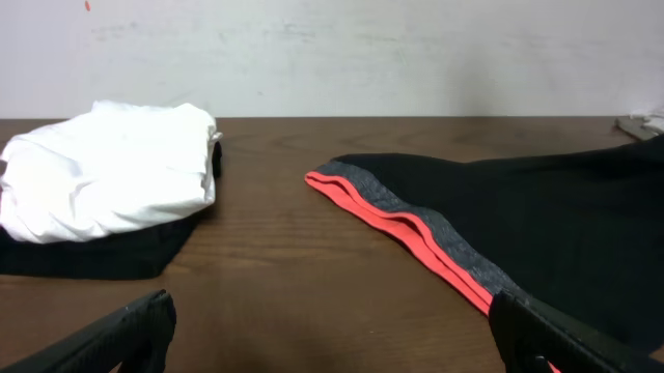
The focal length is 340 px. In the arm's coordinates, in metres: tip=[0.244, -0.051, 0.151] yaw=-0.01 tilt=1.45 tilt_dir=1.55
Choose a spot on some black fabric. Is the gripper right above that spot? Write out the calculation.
Black fabric: at (556, 213)
Spot straight below the gripper: below the picture
Gap right in the picture ≈ 0.294 m
Gap up in the picture ≈ 0.272 m
Picture right, in the arm's axes = (cos(yaw), sin(yaw)) = (cos(-0.01), sin(-0.01)) = (1.000, -0.010)
Picture up, in the arm's axes = (-sin(yaw), cos(yaw)) = (0.010, 1.000)
Move = gap right × picture right + gap up × picture up = 0.294 × (1.000, -0.010) + 0.272 × (0.010, 1.000) = (0.297, 0.269) m
Target = tip + move = (0.244, -0.051) + (0.297, 0.269) = (0.541, 0.218) m
Distance to move = √(0.297² + 0.269²) = 0.401 m
Lined up (within 0.02 m)? 0.401 ≥ 0.02, so no
